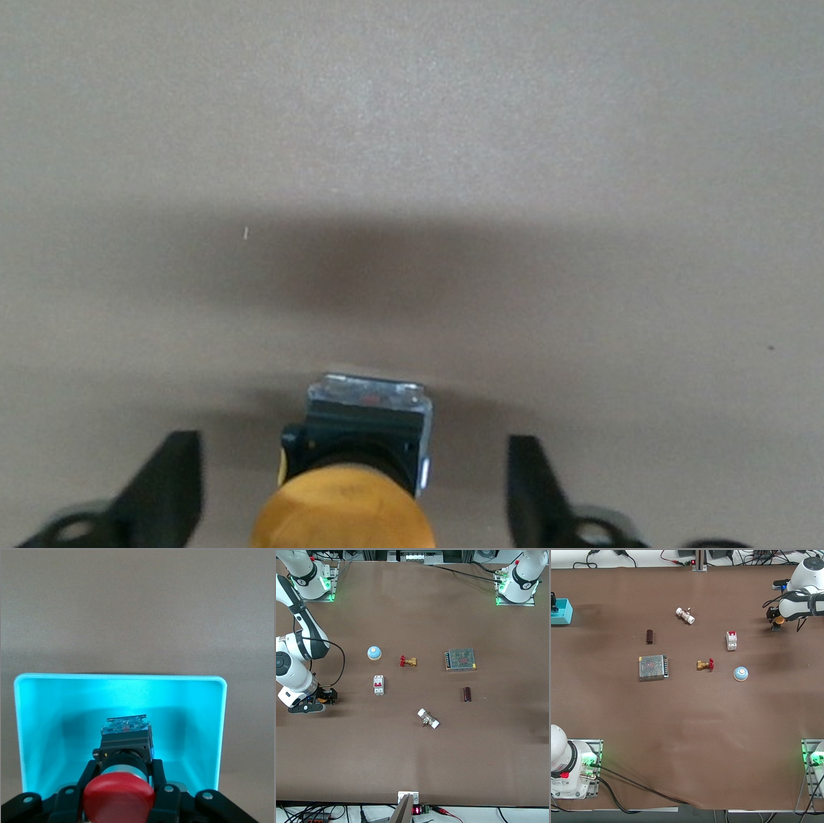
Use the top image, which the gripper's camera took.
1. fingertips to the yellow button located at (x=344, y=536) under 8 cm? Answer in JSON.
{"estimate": true}
